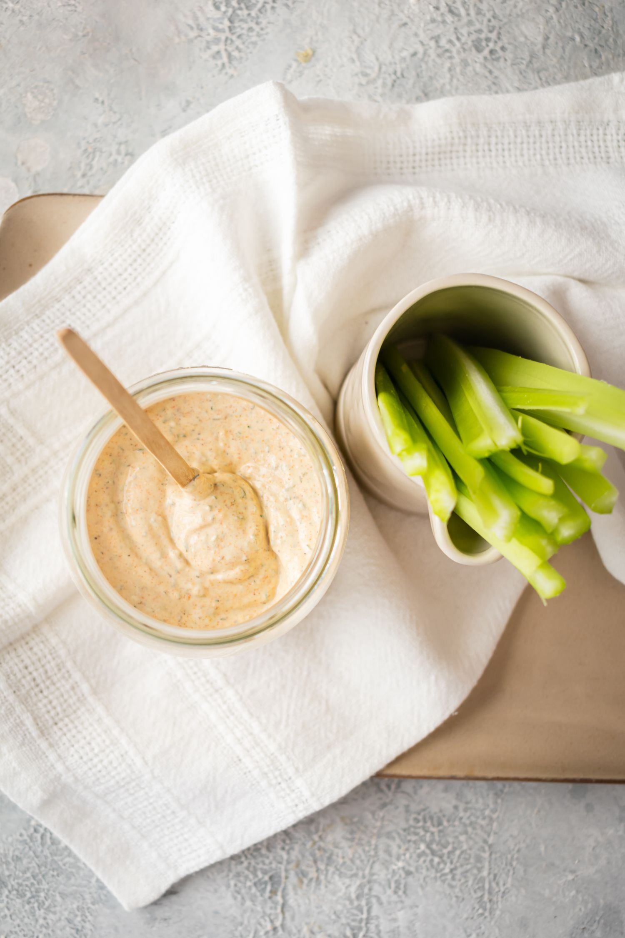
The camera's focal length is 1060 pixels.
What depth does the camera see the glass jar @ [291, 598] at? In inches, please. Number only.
15.3
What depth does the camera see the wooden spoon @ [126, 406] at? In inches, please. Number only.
13.5
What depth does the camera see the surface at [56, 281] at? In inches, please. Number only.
17.7
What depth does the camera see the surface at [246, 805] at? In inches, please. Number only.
18.3
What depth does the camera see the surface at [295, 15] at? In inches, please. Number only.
20.8
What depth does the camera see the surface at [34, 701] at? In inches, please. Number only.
17.6
